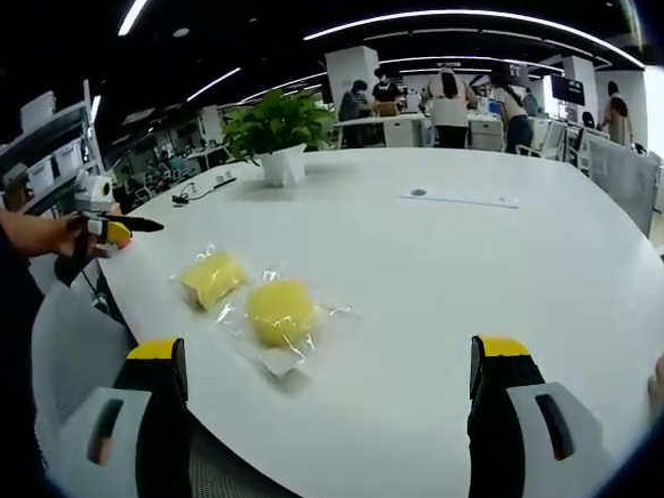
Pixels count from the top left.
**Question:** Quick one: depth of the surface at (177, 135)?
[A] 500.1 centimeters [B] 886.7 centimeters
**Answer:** A

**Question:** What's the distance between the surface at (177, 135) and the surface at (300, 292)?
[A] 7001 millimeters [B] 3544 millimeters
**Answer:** A

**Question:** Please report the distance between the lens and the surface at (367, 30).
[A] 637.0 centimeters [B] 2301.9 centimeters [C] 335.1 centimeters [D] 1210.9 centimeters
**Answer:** C

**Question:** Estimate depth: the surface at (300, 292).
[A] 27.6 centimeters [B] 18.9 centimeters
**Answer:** A

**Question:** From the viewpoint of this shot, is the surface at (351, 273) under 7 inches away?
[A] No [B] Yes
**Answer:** A

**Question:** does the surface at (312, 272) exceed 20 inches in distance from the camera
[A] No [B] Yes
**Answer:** A

